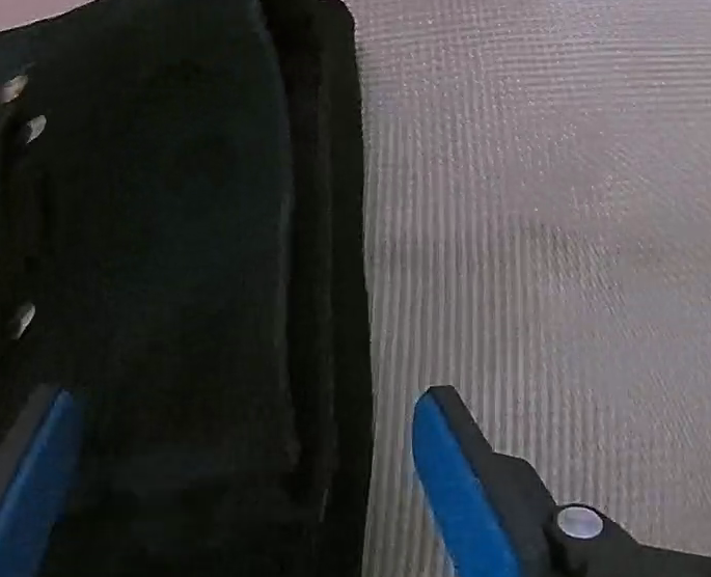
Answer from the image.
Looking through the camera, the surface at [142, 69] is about 16.6 cm away.
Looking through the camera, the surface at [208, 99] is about 15.7 cm away.
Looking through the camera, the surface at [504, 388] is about 16.7 cm away.
